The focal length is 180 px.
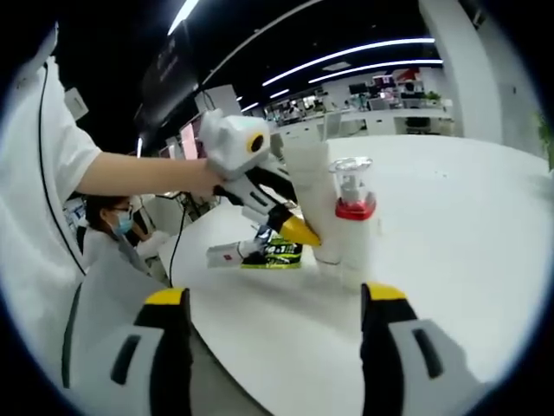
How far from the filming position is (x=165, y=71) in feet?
1.631

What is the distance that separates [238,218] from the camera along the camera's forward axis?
51.7 cm

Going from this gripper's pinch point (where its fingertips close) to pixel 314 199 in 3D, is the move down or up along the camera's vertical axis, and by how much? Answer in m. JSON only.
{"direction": "up", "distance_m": 0.063}

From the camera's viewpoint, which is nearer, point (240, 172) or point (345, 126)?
point (240, 172)

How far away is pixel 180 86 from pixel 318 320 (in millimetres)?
775

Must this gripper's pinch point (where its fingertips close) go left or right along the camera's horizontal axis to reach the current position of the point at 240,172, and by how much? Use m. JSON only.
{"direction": "left", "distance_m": 0.054}

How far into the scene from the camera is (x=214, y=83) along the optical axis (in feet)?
12.984

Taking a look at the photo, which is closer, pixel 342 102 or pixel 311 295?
pixel 311 295

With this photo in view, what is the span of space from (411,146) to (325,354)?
0.812 m

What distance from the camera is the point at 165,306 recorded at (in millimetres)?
75

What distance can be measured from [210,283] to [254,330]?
14.3 cm

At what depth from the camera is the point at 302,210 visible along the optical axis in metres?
0.217

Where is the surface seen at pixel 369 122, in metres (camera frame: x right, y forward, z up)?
(1.184, 1.892, 1.062)

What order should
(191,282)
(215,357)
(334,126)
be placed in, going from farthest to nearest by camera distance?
(334,126), (191,282), (215,357)

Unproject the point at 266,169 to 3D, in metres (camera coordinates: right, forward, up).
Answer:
(-0.012, 0.243, 0.051)

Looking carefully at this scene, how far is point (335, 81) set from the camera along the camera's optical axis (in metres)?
4.097

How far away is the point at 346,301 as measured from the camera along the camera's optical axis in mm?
198

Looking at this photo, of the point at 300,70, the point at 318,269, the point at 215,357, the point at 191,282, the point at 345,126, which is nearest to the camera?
the point at 215,357

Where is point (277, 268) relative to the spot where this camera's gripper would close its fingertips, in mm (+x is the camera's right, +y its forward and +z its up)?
(-8, 168, -48)

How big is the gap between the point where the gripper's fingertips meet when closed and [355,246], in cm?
8.3

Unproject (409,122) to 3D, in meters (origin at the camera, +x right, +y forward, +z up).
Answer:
(2.222, 2.142, 1.391)

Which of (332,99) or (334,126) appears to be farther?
(332,99)

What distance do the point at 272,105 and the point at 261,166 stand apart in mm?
5433

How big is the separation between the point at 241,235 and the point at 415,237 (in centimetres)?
37.2

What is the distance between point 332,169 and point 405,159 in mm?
540

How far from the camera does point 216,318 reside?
0.231m

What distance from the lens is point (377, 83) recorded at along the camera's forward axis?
3286 mm
